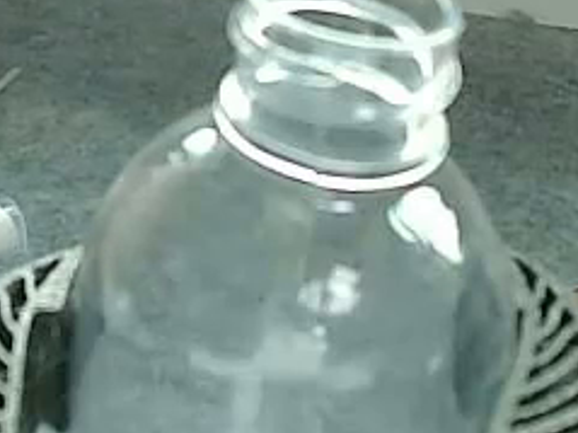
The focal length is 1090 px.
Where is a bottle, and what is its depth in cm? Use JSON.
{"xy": [293, 318], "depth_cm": 8.8}
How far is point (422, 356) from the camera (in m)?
0.090
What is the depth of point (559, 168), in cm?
37.3
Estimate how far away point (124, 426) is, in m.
0.100
